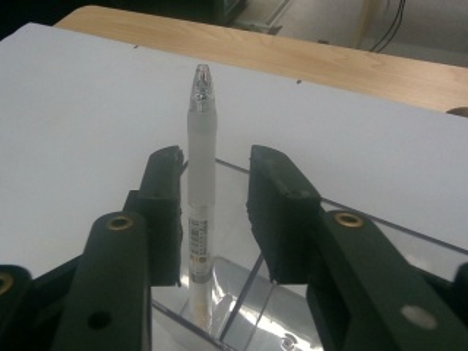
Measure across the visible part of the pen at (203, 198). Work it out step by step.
True size ≈ 1.1 cm
Edge pixels: (187, 198), (214, 198)
Apparent size = 214 - 187 = 27 px
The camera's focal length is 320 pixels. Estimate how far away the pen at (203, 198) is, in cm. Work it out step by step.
Depth = focal length × true size / apparent size = 320 × 1.1 / 27 = 13.0 cm
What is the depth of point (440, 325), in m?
0.048
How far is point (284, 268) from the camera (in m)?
0.085
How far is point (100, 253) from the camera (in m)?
0.065
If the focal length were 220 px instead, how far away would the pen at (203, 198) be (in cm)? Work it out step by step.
Depth = focal length × true size / apparent size = 220 × 1.1 / 27 = 9.0 cm
